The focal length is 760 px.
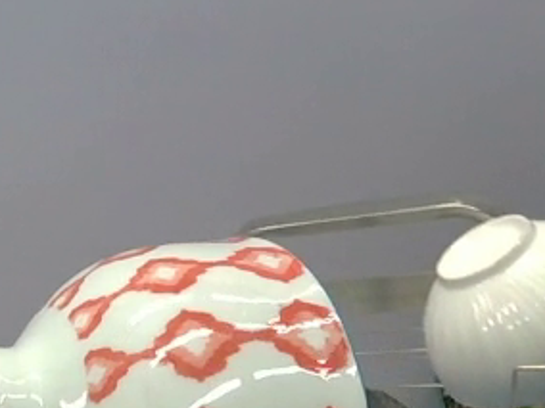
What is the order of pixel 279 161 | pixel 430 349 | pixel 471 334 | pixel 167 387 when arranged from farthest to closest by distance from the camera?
pixel 279 161 → pixel 430 349 → pixel 471 334 → pixel 167 387

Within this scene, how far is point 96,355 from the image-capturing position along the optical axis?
0.13 meters

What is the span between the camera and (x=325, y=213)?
20.54 inches

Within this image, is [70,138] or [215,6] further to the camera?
[215,6]

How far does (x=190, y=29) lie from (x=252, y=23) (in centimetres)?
5.8

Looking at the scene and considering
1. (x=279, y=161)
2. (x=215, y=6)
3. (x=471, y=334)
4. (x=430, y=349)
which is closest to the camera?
(x=471, y=334)

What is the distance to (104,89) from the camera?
61.6cm

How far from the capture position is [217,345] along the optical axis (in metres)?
0.13

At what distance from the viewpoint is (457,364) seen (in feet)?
1.32

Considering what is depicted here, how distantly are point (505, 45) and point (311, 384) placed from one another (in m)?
0.74

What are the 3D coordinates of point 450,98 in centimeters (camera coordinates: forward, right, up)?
(79.5, 17.4, 10.2)

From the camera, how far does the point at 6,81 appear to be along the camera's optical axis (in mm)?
574

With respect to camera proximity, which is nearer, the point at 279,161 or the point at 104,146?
the point at 104,146

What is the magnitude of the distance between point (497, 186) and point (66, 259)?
0.48 meters

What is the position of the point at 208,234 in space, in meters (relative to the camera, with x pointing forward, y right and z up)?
(0.686, -0.059, -0.028)

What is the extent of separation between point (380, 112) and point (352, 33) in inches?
3.20

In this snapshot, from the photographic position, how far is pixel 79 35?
23.62 inches

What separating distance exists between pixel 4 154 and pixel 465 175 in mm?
477

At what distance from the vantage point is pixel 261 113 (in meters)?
0.69

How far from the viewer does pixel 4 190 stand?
0.58 meters

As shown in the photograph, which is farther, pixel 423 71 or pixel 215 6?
pixel 423 71

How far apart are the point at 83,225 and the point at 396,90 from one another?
332 millimetres

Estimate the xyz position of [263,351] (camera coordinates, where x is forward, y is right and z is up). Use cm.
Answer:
(13.4, -0.2, -2.7)
